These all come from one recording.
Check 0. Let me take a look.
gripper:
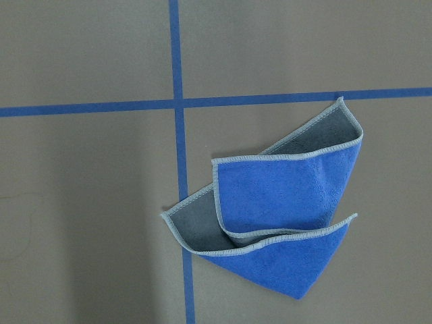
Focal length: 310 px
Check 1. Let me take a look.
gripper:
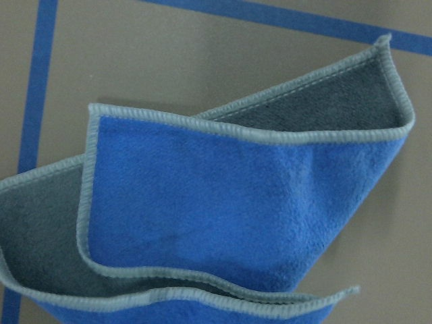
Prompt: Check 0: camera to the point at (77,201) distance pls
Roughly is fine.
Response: 0.34 m

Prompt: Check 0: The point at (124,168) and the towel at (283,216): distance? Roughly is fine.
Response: 0.18 m

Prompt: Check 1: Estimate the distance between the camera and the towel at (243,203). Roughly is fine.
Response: 0.16 m

